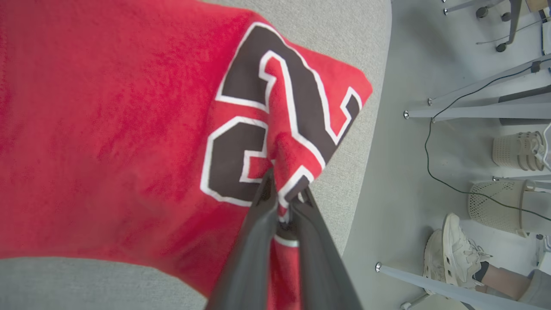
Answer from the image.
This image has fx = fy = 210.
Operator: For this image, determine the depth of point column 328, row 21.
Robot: 0.221 metres
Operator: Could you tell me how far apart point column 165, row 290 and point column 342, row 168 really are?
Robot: 0.205 metres
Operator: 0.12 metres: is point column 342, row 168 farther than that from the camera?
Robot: yes
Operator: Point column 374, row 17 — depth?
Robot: 0.265 metres
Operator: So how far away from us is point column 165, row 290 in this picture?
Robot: 0.167 metres
